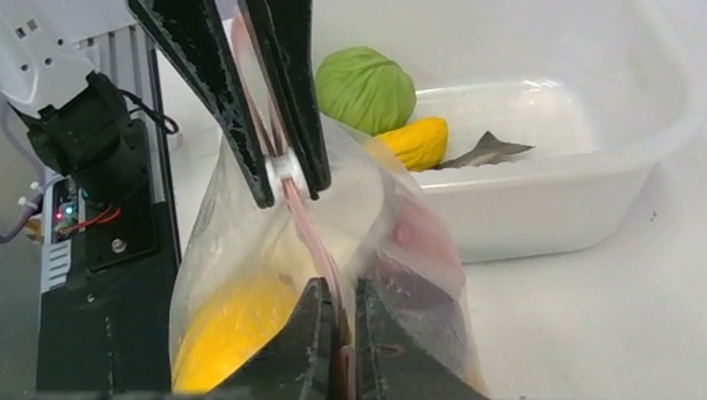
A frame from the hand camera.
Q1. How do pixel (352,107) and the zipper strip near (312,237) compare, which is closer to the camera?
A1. the zipper strip near (312,237)

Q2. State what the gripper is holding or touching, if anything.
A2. It is gripping the pinkish zip closure of a clear plastic bag.

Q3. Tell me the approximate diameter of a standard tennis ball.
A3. about 6.7 centimetres

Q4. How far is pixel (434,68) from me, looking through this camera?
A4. about 62.8 cm

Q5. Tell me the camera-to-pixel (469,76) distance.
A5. about 63.3 cm

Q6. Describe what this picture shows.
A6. Black gripper jaws hold a clear zip bag with yellow and reddish items inside, next to a white plastic bin containing a green cabbage-like object, a yellow object and a grey fin-shaped piece, with robot hardware on the left.

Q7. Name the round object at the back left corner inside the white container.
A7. a green toy cabbage

